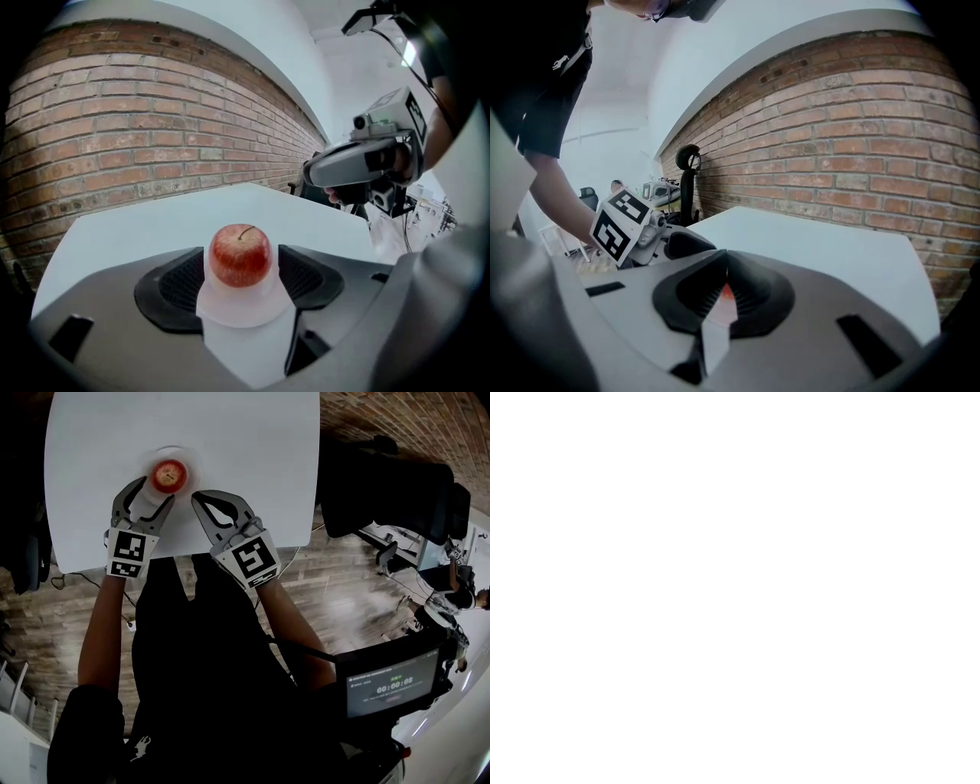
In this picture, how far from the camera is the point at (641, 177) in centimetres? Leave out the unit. 174
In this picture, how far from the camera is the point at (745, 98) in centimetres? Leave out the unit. 46
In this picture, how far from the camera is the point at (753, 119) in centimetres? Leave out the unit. 48
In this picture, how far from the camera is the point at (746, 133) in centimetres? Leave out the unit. 52
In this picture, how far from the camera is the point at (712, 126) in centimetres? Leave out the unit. 69
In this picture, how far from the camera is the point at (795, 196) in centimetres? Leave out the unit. 44
